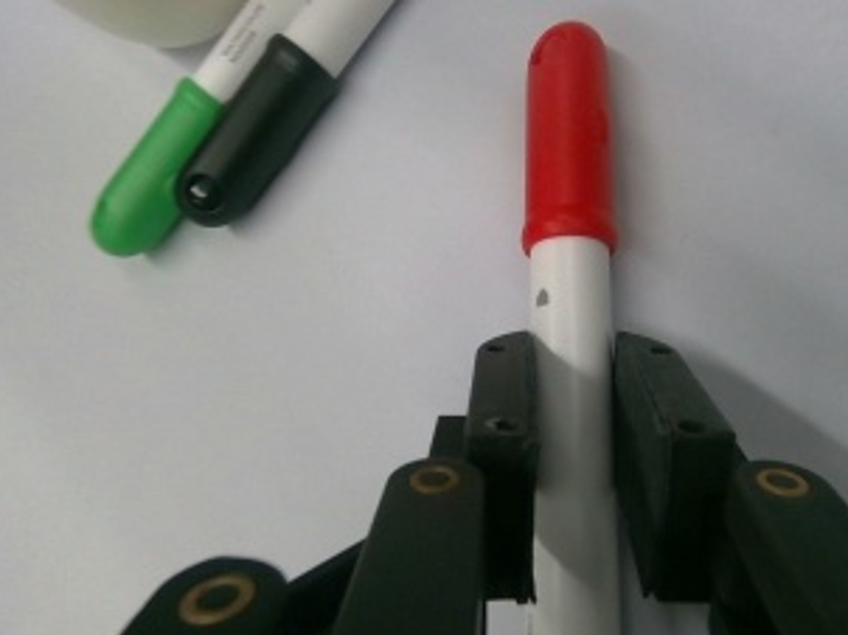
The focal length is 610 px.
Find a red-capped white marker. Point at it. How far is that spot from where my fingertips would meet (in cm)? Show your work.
Where the fingertips would meet: at (558, 373), depth ≈ 11.2 cm
Red-capped white marker: at (571, 237), depth ≈ 9.3 cm
Forward = object depth − fingertip depth = 9.3 − 11.2 = -1.9 cm
Right of the fingertips ≈ 0.0 cm
Down from the fingertips ≈ -2.2 cm
Distance = √(forward² + right² + down²) = √((-1.9)² + 0.0² + (-2.2)²) = 2.9 cm
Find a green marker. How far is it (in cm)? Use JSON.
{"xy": [136, 212], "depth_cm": 15.0}
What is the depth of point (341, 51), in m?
0.143
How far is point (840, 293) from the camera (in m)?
0.106
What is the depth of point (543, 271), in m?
0.094
